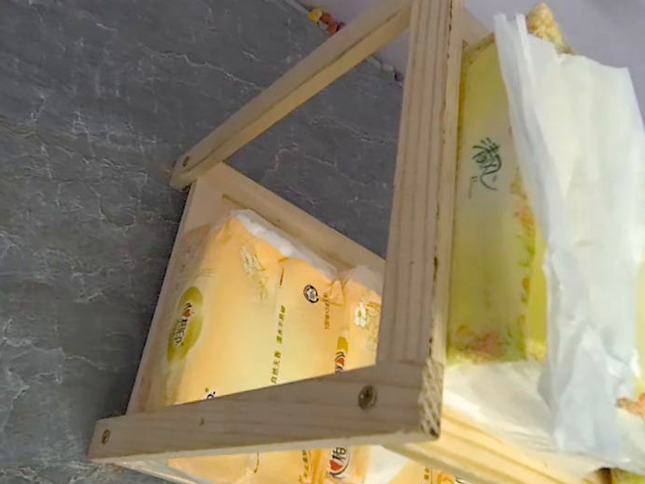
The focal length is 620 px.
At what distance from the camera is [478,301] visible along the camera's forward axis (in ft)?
0.58

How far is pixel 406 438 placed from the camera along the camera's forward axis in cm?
17.1

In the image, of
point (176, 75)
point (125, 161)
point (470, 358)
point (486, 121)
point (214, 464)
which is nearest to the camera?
point (470, 358)

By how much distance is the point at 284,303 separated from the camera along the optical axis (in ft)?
1.17

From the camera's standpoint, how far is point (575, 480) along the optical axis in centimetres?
22.9

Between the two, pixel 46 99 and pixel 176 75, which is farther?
pixel 176 75

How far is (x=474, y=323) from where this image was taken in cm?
17.4

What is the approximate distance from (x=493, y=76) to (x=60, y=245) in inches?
9.86

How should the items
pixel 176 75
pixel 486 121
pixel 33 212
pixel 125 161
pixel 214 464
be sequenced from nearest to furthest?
1. pixel 486 121
2. pixel 214 464
3. pixel 33 212
4. pixel 125 161
5. pixel 176 75

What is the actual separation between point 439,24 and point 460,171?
6.2cm

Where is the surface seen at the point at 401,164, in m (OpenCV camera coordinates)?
(0.027, -0.025, 0.213)

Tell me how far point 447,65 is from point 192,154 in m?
0.21

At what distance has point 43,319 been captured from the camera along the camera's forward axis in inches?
12.92

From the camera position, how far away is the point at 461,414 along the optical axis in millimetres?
187

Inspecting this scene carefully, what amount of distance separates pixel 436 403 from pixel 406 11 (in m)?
0.16

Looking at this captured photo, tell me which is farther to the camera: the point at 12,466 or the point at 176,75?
the point at 176,75

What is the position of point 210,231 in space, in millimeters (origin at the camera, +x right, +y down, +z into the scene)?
(-62, -6, 339)

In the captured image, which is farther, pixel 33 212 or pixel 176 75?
pixel 176 75

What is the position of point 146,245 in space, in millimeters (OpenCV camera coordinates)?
(-108, 1, 379)

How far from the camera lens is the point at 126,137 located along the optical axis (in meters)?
0.39

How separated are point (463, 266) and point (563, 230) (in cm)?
3.1

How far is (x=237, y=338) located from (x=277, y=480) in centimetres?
7.1

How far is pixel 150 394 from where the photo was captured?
0.32 metres
